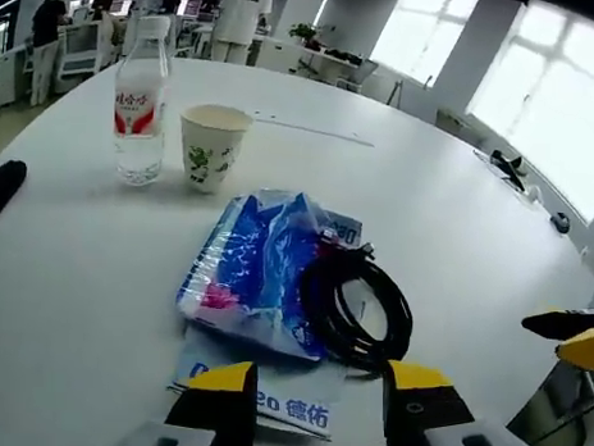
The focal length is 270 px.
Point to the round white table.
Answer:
(68, 313)

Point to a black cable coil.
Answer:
(351,306)

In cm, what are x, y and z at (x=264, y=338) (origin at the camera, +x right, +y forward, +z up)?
(-2.1, 15.1, -6.9)

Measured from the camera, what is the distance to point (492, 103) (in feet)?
6.831

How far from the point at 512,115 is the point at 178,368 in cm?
301.3

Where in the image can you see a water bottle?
(141, 99)

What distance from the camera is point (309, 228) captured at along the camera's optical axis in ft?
0.808

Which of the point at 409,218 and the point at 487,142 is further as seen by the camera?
the point at 487,142

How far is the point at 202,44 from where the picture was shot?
7.465 feet

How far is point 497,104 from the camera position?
2.027 meters

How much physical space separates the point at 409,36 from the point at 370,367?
14.814 ft

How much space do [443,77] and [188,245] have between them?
3.541 meters

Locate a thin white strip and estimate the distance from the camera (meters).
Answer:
[306,131], 0.510 meters

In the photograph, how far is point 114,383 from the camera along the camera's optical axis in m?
0.121

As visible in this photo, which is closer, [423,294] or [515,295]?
[423,294]

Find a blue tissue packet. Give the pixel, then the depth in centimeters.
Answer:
[252, 268], 19.4 centimeters

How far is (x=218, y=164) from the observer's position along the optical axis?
0.260 meters

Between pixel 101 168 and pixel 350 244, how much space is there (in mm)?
307

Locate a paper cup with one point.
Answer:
(215, 144)

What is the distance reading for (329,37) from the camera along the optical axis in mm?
5071

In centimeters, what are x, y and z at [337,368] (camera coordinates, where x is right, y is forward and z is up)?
(2.7, 17.0, -10.2)

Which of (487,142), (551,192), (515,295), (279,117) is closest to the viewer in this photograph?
(515,295)

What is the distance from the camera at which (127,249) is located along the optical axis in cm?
20.1
